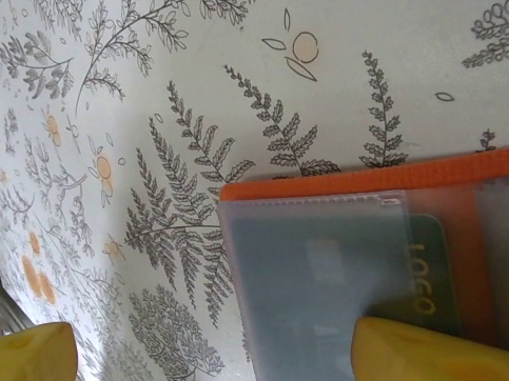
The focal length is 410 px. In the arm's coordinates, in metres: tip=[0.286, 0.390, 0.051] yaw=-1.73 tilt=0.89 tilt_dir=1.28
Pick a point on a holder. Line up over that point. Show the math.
Holder: pixel (322, 268)
Where the gripper would land: (284, 299)
Error right in the image ≈ 0.010 m
Error up in the image ≈ 0.013 m
Image right, in the arm's axes = (cos(yaw), sin(yaw)) = (cos(-1.73), sin(-1.73)) = (-0.159, -0.987)
Image up, in the arm's axes = (-sin(yaw), cos(yaw)) = (0.987, -0.159)
Move = error right * image right + error up * image up = 0.010 * (-0.159, -0.987) + 0.013 * (0.987, -0.159) = (0.011, -0.012) m
Target = tip + move = (0.286, 0.390) + (0.011, -0.012) = (0.297, 0.378) m
Distance to move = sqrt(0.011^2 + (-0.012)^2) = 0.016 m
Lined up before the move (within 0.02 m)? 0.016 < 0.02, so yes
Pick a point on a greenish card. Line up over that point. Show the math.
Greenish card: pixel (425, 280)
Where the gripper would land: (284, 299)
Error right in the image ≈ 0.032 m
Error up in the image ≈ 0.017 m
Image right, in the arm's axes = (cos(yaw), sin(yaw)) = (cos(-1.73), sin(-1.73)) = (-0.159, -0.987)
Image up, in the arm's axes = (-sin(yaw), cos(yaw)) = (0.987, -0.159)
Move = error right * image right + error up * image up = 0.032 * (-0.159, -0.987) + 0.017 * (0.987, -0.159) = (0.012, -0.034) m
Target = tip + move = (0.286, 0.390) + (0.012, -0.034) = (0.298, 0.356) m
Distance to move = sqrt(0.012^2 + (-0.034)^2) = 0.036 m
Lined up before the move (within 0.02 m)? 0.036 >= 0.02, so no
